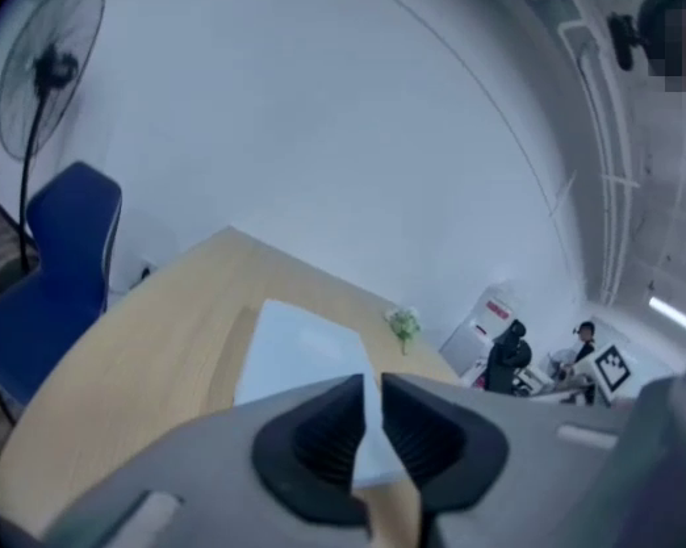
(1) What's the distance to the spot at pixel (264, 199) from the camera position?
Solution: Depth: 0.839 m.
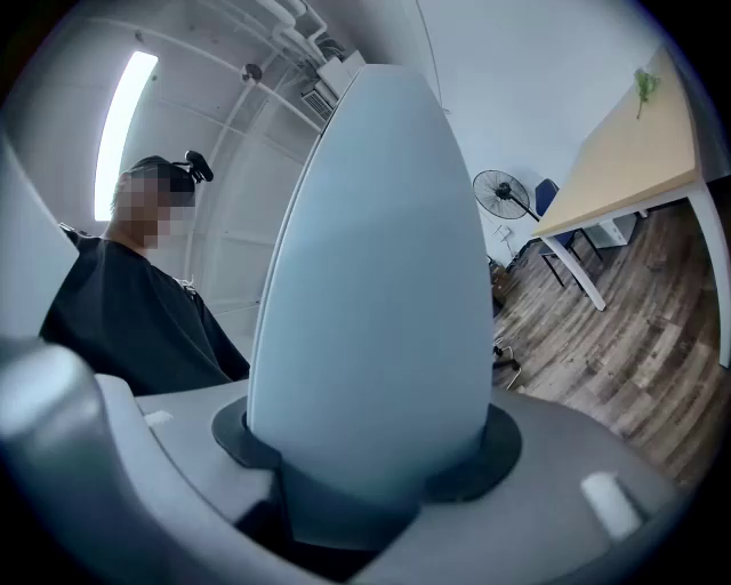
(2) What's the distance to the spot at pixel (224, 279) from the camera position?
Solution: Depth: 2.955 m.
